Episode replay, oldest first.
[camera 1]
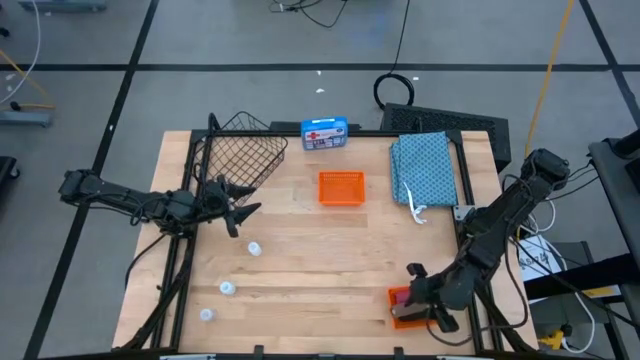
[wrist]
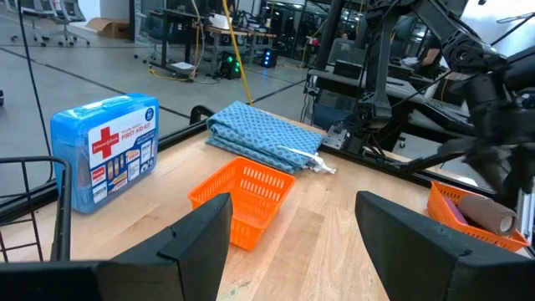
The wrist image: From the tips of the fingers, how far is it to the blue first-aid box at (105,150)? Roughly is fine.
13 inches

